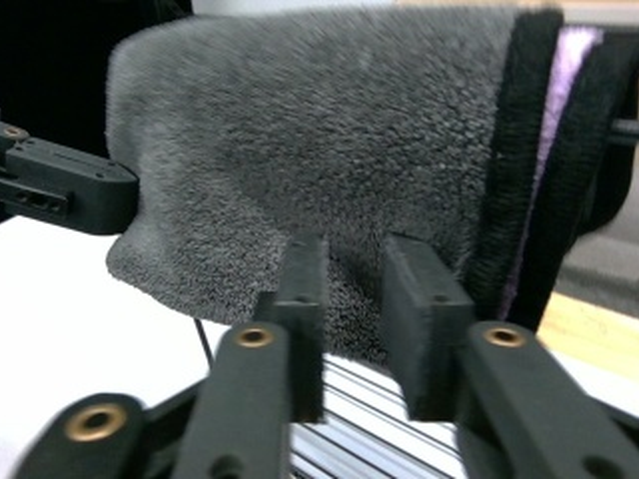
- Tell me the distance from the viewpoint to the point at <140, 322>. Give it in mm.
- 428 mm
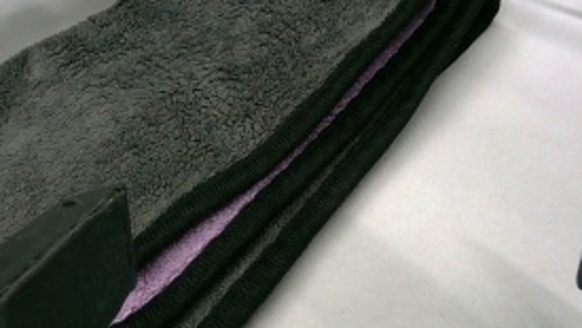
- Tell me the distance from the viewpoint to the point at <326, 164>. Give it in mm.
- 147 mm
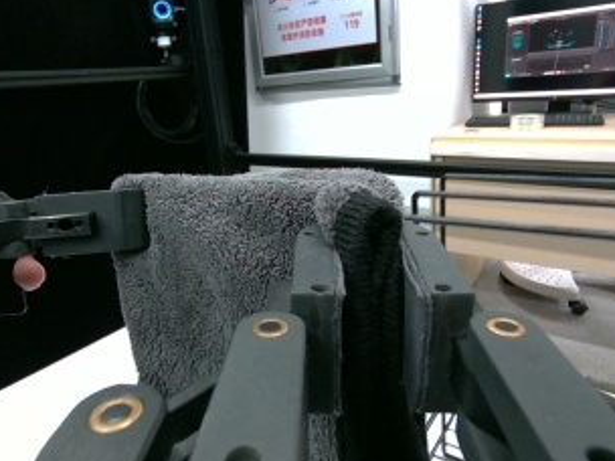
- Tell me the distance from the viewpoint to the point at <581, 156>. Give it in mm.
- 1181 mm
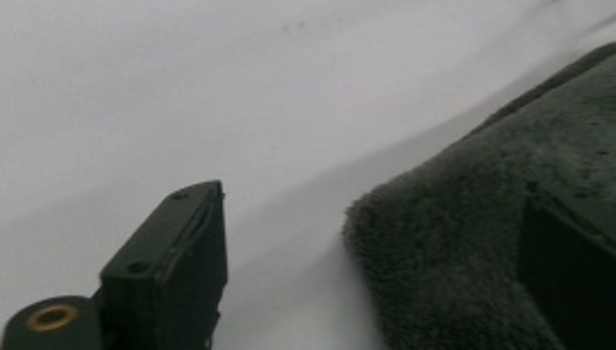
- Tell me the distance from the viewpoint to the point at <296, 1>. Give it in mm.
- 188 mm
